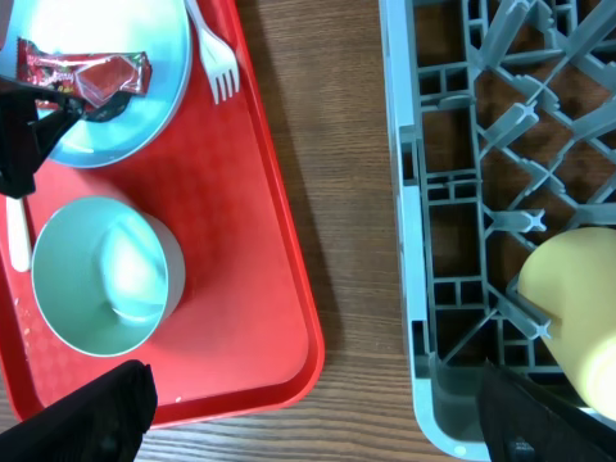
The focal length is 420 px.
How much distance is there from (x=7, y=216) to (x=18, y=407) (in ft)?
0.570

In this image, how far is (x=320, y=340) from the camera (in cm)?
30.3

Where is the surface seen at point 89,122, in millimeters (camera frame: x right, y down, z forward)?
(-186, -92, 355)

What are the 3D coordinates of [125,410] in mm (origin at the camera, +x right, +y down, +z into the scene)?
(-36, 35, 82)

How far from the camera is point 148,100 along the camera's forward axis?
13.39 inches

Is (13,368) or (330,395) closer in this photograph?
(330,395)

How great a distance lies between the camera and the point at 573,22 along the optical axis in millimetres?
253

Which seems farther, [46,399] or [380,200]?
[46,399]

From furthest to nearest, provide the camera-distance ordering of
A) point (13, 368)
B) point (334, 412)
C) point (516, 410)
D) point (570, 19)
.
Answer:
point (13, 368), point (334, 412), point (570, 19), point (516, 410)

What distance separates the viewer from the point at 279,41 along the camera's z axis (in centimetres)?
31.7

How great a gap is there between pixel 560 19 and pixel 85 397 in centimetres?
31.8

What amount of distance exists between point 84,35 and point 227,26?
0.131 metres

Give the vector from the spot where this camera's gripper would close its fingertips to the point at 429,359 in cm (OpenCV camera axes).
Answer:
(6.2, 3.3, 12.0)

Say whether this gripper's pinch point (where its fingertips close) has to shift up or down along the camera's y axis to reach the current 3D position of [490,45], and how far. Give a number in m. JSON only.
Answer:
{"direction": "up", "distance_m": 0.141}

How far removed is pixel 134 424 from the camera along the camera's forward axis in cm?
8.6

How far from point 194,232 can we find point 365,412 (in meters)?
0.193

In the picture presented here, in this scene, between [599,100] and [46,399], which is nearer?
[599,100]

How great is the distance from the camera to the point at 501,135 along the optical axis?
0.763 ft

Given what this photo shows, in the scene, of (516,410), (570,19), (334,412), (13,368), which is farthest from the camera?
(13,368)

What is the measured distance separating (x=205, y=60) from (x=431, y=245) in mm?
220

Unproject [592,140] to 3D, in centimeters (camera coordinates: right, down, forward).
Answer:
(18.4, -5.8, 26.3)

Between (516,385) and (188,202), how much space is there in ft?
0.983

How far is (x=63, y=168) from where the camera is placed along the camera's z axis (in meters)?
0.368

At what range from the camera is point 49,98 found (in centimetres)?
29.5

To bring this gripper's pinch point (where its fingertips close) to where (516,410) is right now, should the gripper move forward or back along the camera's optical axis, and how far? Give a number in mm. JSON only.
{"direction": "back", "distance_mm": 18}

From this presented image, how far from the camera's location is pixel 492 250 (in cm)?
28.0

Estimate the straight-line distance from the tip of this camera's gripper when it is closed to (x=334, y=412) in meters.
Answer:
0.247
